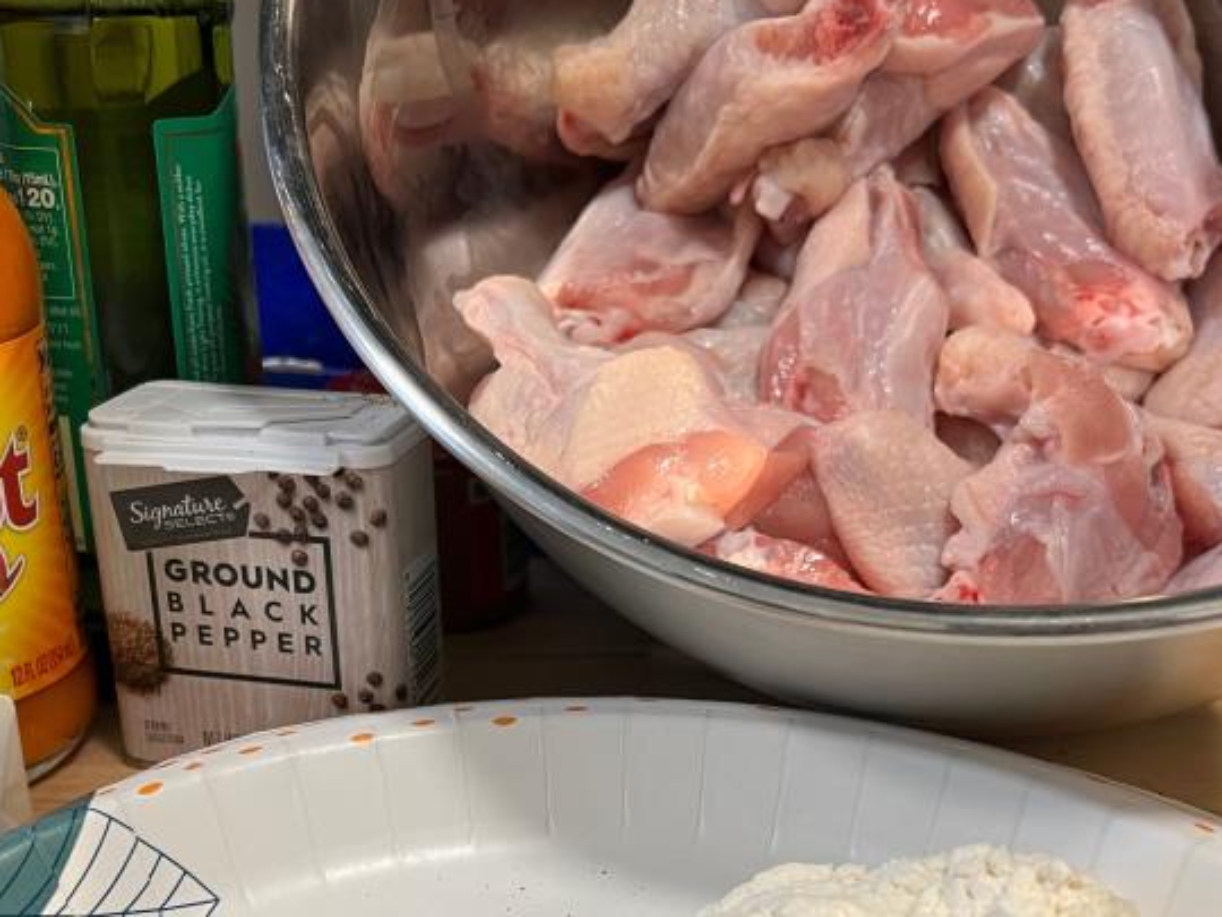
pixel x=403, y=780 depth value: 34cm
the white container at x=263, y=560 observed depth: 35cm
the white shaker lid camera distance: 35cm
